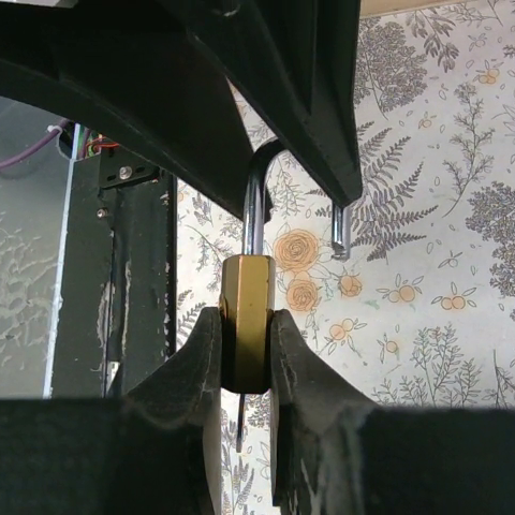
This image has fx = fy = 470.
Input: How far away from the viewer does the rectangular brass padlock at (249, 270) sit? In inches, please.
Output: 5.2 inches.
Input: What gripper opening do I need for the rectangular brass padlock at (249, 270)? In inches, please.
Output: 0.5 inches.
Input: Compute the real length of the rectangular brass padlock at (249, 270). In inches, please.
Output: 1.5 inches.
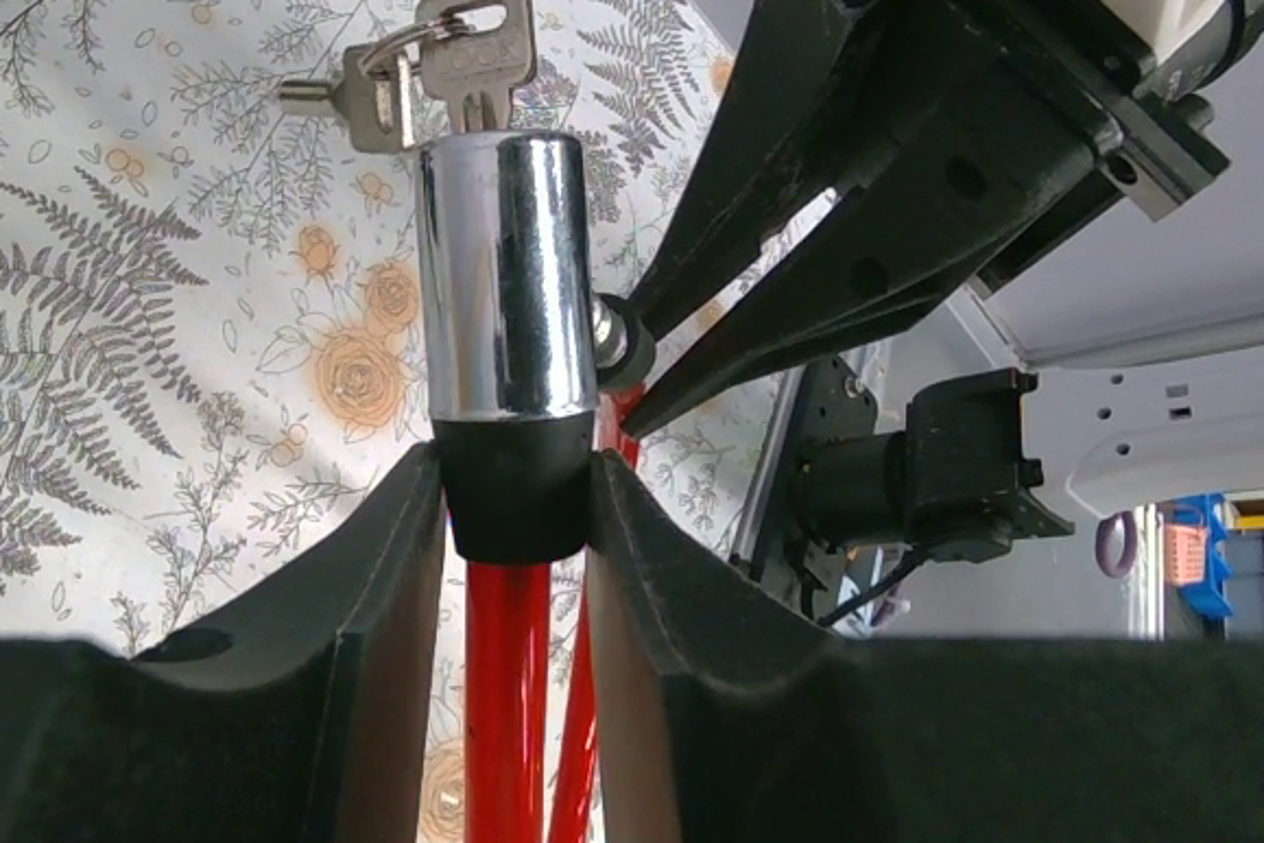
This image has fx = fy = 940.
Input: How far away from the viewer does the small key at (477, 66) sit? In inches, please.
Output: 6.2 inches.
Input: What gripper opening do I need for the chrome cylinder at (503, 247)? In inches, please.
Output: 0.9 inches.
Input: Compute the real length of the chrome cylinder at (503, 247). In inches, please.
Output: 1.5 inches.
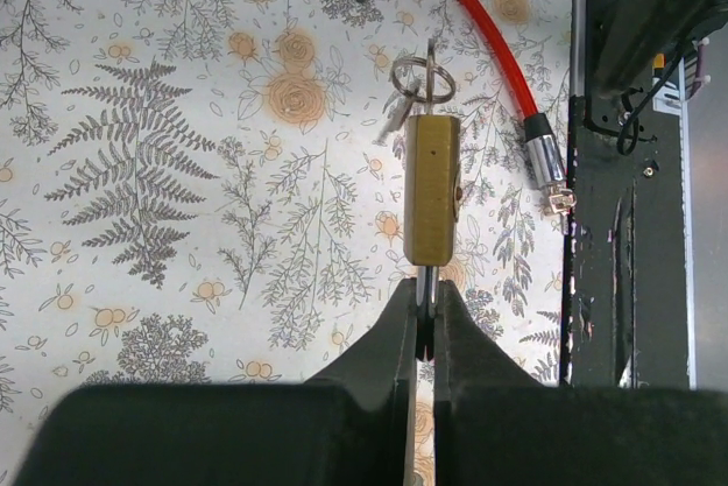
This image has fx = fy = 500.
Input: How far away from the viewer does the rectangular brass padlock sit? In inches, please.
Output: 4.1 inches.
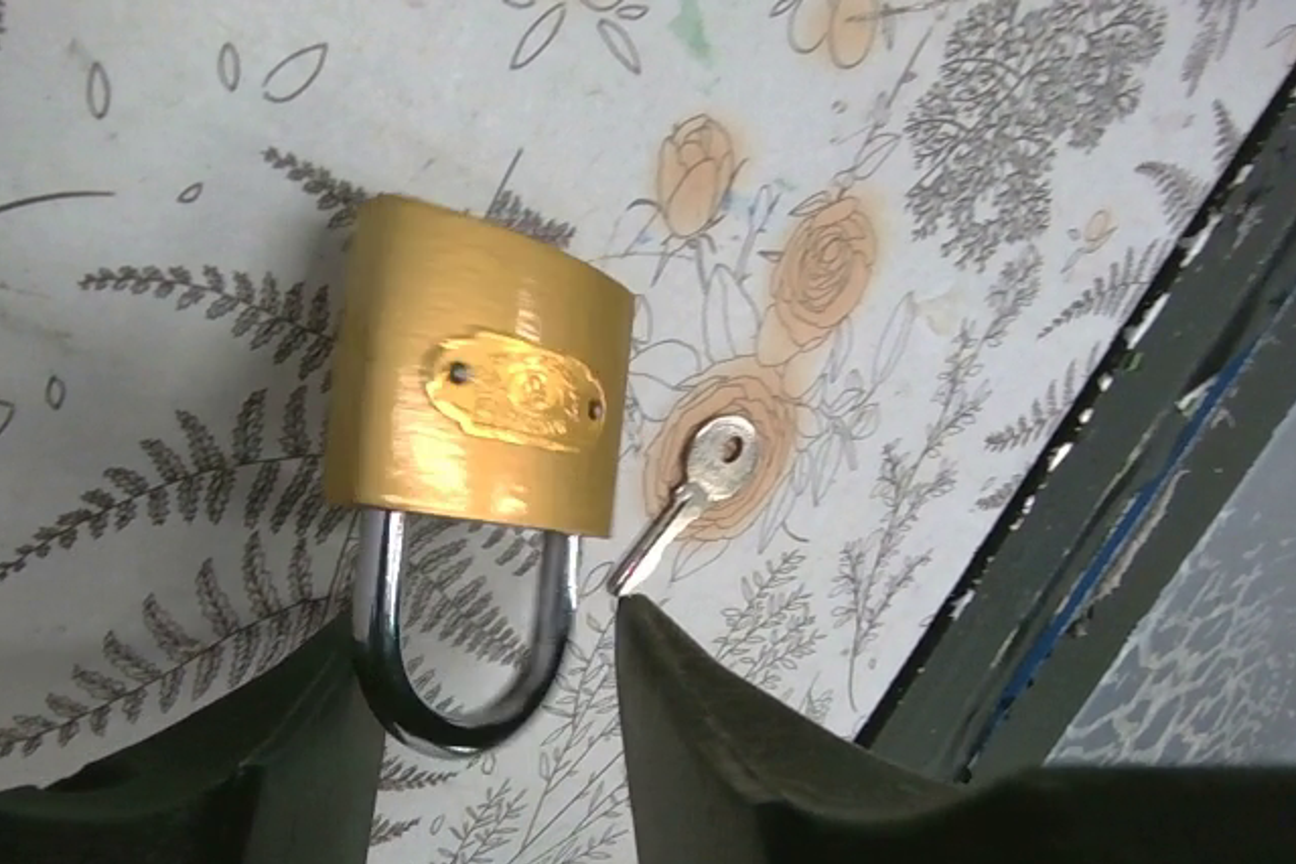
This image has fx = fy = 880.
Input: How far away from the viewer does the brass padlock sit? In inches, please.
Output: 4.4 inches.
